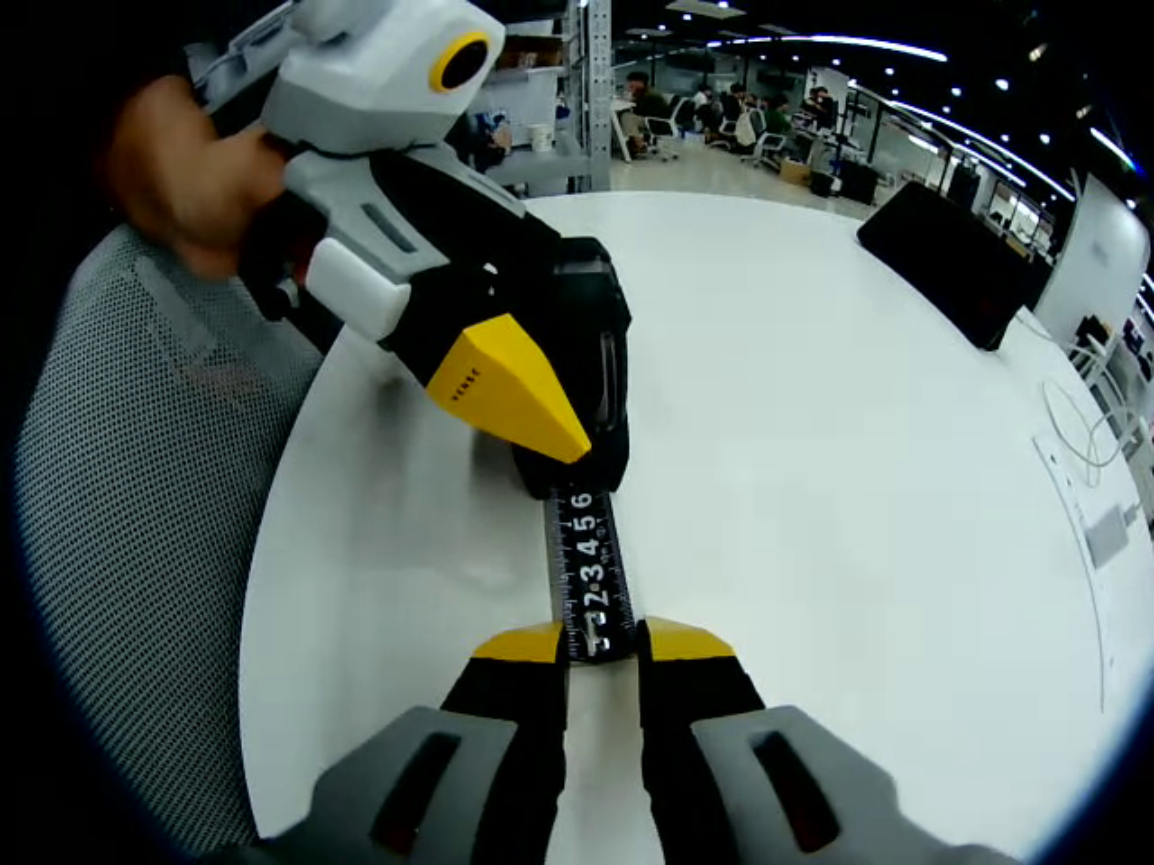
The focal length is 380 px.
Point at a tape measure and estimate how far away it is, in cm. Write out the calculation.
Location: (586, 572)
Edge pixels: (553, 581), (622, 567)
Size in pixels = sqrt((622 - 553)^2 + (581 - 567)^2) = 70 px
Real size ≈ 2.4 cm
Distance = focal length * real size / size in pixels = 380 * 2.4 / 70 = 13.0 cm
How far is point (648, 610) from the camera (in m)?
0.128
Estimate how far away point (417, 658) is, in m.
0.116
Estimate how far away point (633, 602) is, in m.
0.130
